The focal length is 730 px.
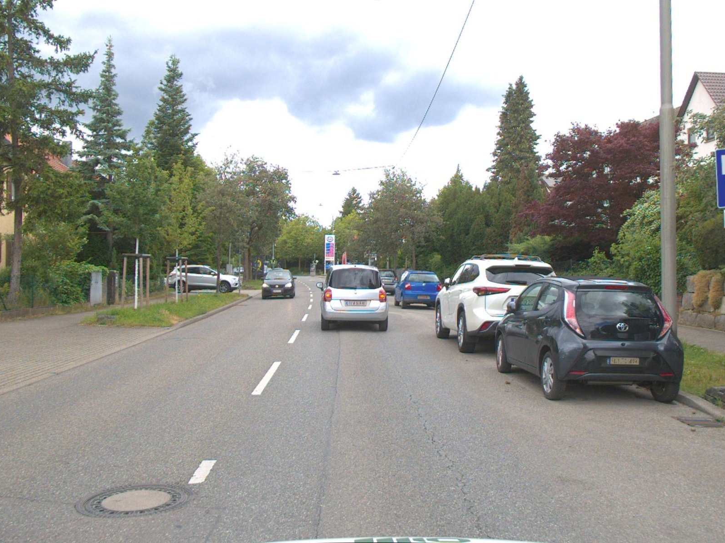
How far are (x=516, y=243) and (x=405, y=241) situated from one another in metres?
11.3

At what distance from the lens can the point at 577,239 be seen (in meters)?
30.7

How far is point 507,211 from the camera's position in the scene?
43.4m

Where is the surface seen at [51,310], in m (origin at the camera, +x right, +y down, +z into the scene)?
(-9.38, 1.12, 22.24)

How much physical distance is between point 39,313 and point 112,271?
8.52 meters

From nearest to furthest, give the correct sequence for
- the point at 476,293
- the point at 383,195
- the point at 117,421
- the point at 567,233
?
the point at 117,421 < the point at 476,293 < the point at 567,233 < the point at 383,195

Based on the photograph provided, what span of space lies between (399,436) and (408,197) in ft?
126

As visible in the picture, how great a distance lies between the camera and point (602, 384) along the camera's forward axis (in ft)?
29.1

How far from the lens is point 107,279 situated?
27369mm

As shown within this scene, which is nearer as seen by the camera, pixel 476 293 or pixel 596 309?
pixel 596 309

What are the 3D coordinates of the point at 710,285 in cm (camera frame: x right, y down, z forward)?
(845, 32, 1762)

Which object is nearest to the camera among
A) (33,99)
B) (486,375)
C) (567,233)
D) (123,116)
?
(486,375)

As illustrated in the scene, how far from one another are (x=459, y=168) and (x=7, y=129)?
44055mm

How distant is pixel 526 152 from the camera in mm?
62142

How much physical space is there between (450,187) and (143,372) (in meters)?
51.0

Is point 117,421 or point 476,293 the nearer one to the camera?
point 117,421

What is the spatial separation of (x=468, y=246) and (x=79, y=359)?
33.6 metres

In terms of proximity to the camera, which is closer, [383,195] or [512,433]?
[512,433]

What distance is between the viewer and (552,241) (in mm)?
29221

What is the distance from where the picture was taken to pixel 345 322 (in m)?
17.2

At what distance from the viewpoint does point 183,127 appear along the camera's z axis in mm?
59716

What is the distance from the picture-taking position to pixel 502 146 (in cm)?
6307

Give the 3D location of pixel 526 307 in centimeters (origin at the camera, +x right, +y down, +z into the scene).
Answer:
(237, 50, 1054)
